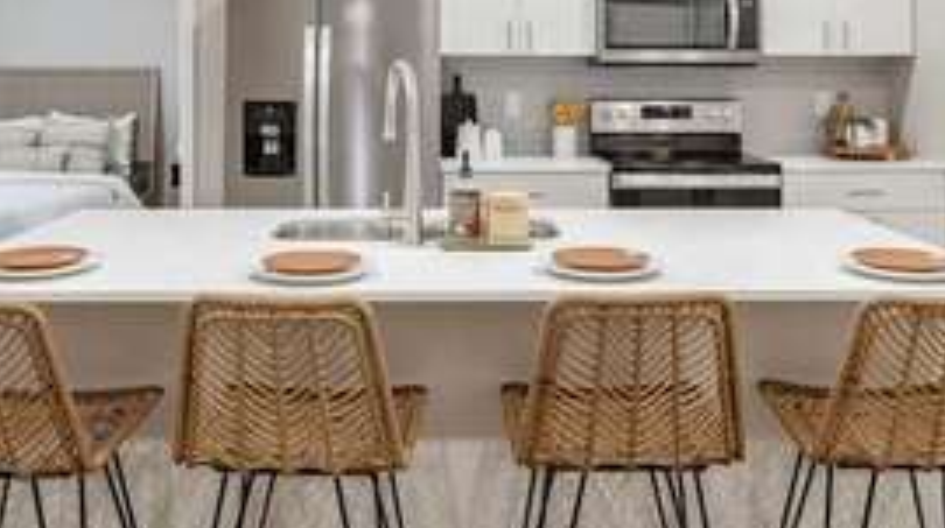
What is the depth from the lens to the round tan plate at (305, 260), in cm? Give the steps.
Edges: (261, 262), (361, 262)
Real size across the view ≈ 19.7 cm
Apparent size = 361 - 261 = 100 px
Focal length ≈ 1090 px
Distance from the camera = focal length · real size / apparent size = 1090 · 19.7 / 100 = 214.7 cm
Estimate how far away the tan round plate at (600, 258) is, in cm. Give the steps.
Edges: (552, 259), (649, 259)
Real size across the view ≈ 19.3 cm
Apparent size = 649 - 552 = 97 px
Distance from the camera = focal length · real size / apparent size = 1090 · 19.3 / 97 = 216.9 cm
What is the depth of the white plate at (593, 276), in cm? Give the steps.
Edges: (541, 270), (658, 276)
Real size across the view ≈ 22.4 cm
Apparent size = √((658 - 541)² + (276 - 270)²) = 117 px
Distance from the camera = focal length · real size / apparent size = 1090 · 22.4 / 117 = 208.7 cm
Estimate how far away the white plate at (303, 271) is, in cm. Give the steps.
Edges: (255, 268), (367, 270)
Real size across the view ≈ 21.2 cm
Apparent size = √((367 - 255)² + (270 - 268)²) = 112 px
Distance from the camera = focal length · real size / apparent size = 1090 · 21.2 / 112 = 206.3 cm
